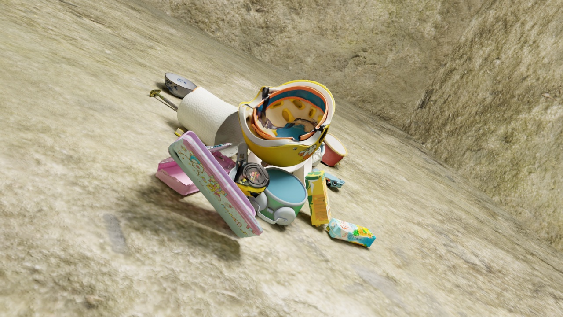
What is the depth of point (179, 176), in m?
0.83
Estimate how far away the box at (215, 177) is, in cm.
72.2
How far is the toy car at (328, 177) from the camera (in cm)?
126.5
